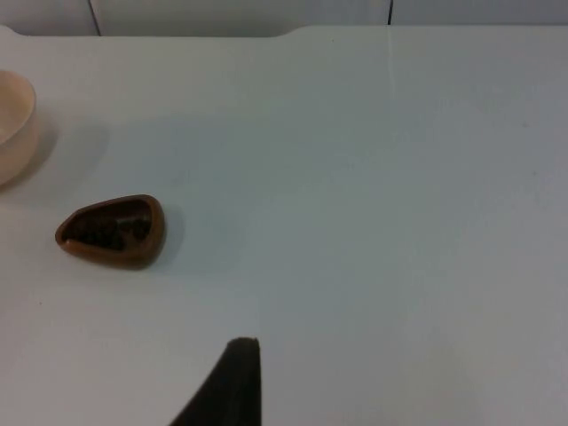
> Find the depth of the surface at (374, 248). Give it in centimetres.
48.1 cm
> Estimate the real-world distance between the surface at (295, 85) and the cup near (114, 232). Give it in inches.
11.3 in
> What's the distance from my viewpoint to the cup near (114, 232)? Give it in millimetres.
483 mm
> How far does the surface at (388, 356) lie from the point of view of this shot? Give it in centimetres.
41.4 cm
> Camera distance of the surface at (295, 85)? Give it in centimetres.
64.2 cm
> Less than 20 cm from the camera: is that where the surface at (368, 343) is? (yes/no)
no
